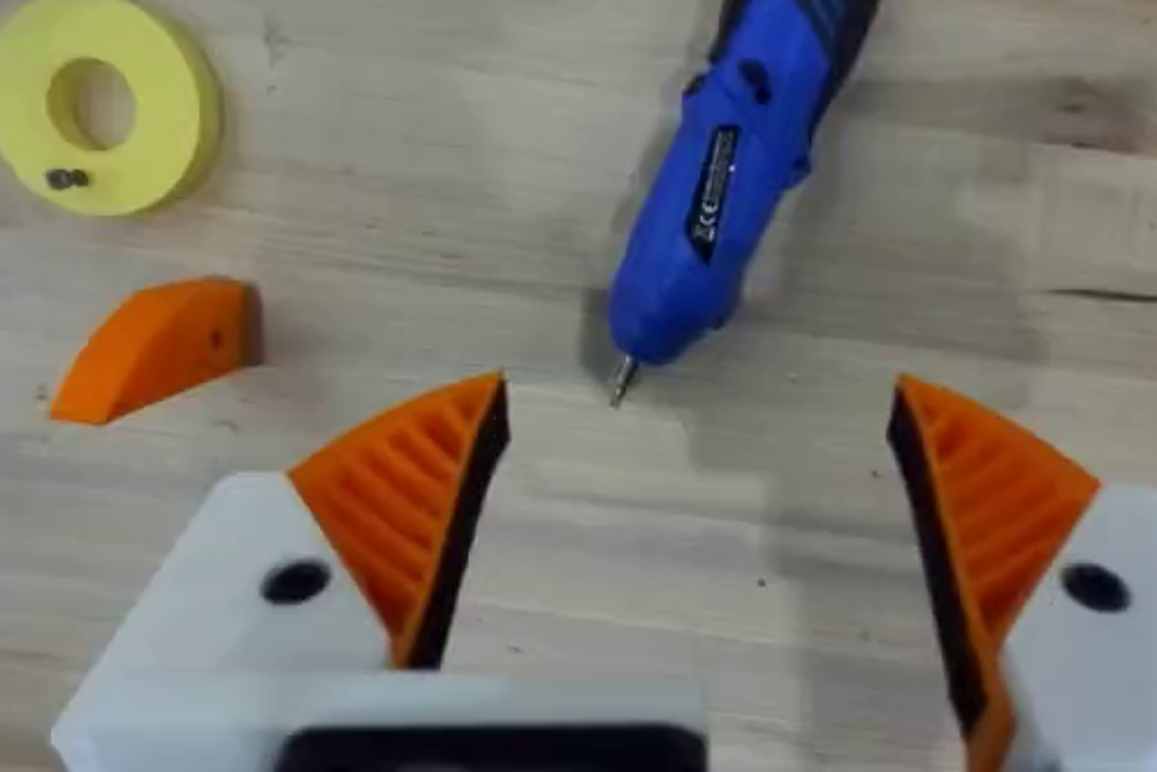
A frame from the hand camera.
The true width of the small orange block is 0.041 meters.
In the real world, the longest dimension of the small orange block is about 0.089 meters.
The distance from the camera to the small orange block is 0.310 meters.
Measured in 3D, the distance from the blue screwdriver at (719, 158) to the small orange block at (154, 348) is 0.219 meters.
Looking through the camera, the blue screwdriver is about 0.312 meters away.
